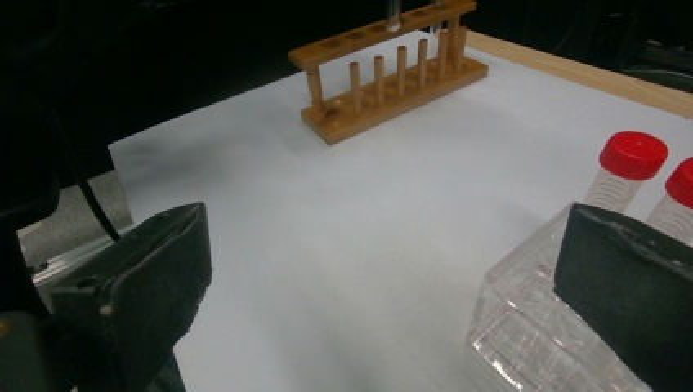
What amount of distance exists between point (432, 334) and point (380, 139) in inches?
8.58

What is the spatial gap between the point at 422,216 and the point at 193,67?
790 mm

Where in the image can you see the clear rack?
(530, 325)

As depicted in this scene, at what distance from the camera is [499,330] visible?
186 mm

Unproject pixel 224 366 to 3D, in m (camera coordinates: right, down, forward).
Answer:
(-0.076, 0.107, 0.221)

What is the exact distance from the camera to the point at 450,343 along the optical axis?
8.64 inches

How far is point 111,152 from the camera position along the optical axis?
1.377ft

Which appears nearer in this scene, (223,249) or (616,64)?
(223,249)

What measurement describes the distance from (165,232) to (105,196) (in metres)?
1.512

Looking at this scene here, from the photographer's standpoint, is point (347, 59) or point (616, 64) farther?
point (616, 64)

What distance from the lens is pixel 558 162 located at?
1.077 feet

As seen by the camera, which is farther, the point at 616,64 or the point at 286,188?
the point at 616,64

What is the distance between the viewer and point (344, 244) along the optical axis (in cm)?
28.5

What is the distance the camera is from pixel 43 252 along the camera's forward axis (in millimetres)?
1196

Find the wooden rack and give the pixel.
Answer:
(393, 69)

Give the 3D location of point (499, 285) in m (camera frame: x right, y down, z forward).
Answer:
(0.072, 0.042, 0.167)

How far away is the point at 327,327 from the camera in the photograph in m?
0.235

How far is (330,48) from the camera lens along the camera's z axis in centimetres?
36.3
